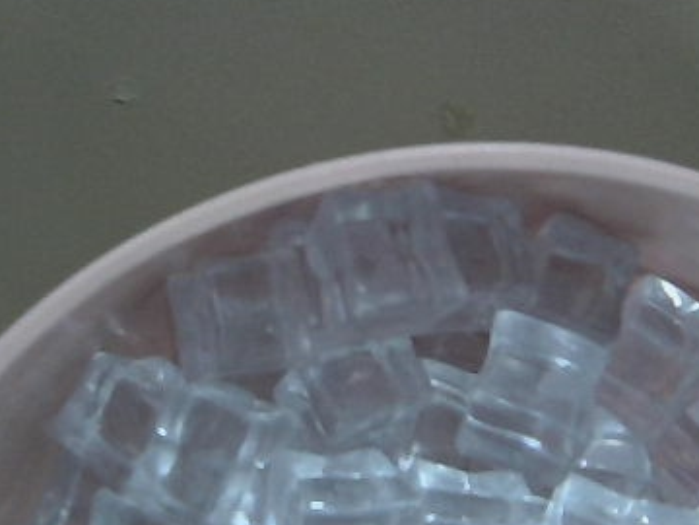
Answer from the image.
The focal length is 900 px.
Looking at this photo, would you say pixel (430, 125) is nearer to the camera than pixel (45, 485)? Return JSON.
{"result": false}
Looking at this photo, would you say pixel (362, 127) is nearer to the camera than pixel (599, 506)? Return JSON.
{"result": false}
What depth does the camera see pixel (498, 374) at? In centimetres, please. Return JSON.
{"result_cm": 17.9}
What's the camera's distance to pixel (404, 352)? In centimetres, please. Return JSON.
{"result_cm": 17.7}
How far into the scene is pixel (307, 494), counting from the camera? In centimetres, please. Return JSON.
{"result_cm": 17.5}
